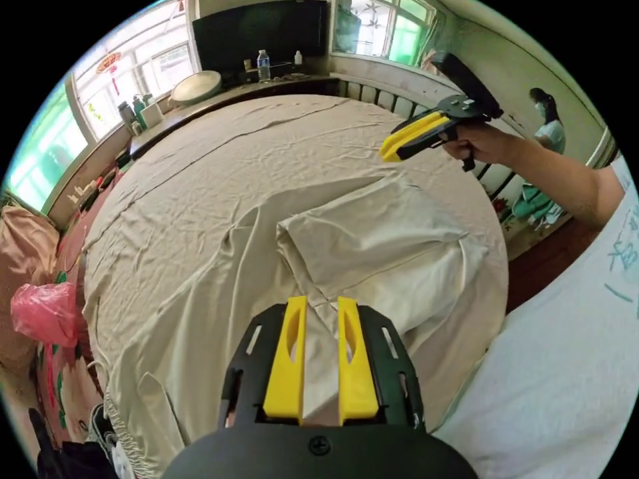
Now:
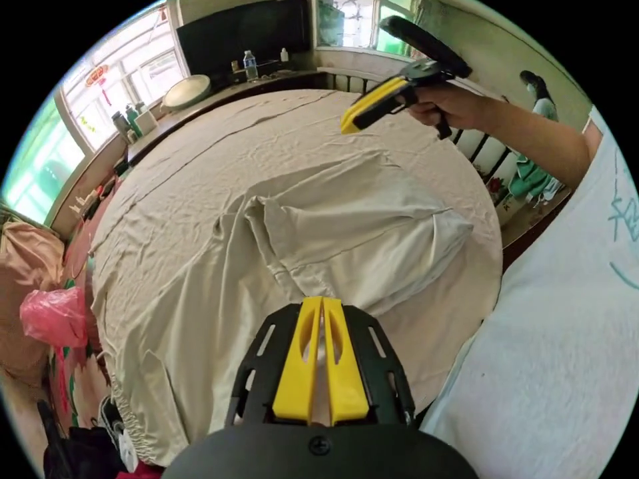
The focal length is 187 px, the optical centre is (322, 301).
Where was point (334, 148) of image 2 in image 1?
[350, 162]
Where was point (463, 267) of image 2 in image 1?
[473, 297]
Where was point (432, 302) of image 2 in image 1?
[444, 333]
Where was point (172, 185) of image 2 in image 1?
[176, 185]
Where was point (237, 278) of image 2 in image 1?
[250, 302]
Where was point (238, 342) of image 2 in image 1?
hidden
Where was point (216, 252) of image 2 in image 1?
[224, 270]
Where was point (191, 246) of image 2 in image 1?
[195, 258]
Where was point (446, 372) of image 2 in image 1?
[452, 401]
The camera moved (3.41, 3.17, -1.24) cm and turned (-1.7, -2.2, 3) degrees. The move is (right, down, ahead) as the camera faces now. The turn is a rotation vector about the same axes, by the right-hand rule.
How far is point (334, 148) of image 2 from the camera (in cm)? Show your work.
In image 1: (350, 162)
Lens distortion: too large to triangulate
Estimated depth ≈ 37.4 cm
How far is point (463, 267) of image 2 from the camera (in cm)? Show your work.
In image 1: (473, 297)
Lens distortion: too large to triangulate
Estimated depth ≈ 28.1 cm
